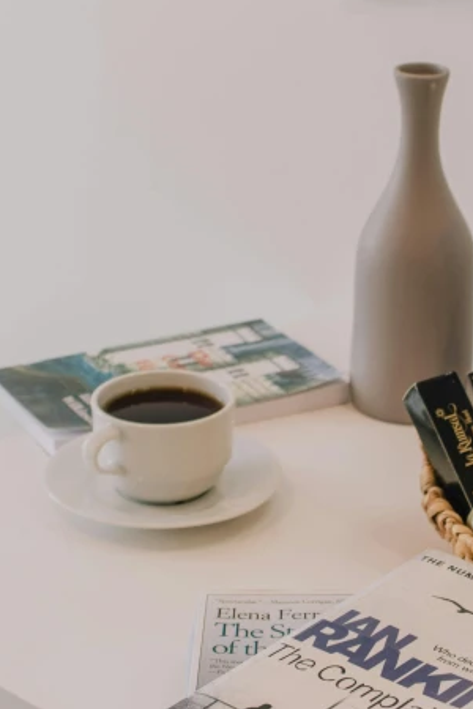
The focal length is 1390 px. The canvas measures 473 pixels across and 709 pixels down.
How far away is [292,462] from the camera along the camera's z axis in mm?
1007

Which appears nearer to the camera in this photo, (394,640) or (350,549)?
(394,640)

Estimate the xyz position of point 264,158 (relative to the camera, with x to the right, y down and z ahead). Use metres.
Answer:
(0.03, -0.19, 1.36)

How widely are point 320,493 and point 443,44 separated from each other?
42cm

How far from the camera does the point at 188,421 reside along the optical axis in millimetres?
930

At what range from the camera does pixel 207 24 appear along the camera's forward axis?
4.47ft

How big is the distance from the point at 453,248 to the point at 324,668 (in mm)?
443

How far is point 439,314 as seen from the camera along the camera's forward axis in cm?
103

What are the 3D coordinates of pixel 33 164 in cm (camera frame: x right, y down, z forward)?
(-24, -22, 162)

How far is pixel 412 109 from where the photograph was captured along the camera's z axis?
1.02 m

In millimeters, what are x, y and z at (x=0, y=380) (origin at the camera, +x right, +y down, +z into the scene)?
(-187, 20, 1108)

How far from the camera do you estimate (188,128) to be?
1.42 metres

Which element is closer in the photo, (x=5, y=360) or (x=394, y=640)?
(x=394, y=640)

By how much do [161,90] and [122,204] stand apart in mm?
148

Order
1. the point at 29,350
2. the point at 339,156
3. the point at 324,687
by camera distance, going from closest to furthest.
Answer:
the point at 324,687
the point at 339,156
the point at 29,350

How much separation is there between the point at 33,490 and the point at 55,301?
2.32ft

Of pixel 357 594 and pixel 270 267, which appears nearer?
pixel 357 594

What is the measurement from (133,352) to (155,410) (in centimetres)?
21

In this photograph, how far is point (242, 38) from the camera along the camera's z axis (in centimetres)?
134

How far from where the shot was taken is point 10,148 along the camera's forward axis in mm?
1647

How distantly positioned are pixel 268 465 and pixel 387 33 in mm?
440

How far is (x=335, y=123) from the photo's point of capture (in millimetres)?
1283

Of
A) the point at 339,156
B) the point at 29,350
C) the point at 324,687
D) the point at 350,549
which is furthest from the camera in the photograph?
the point at 29,350
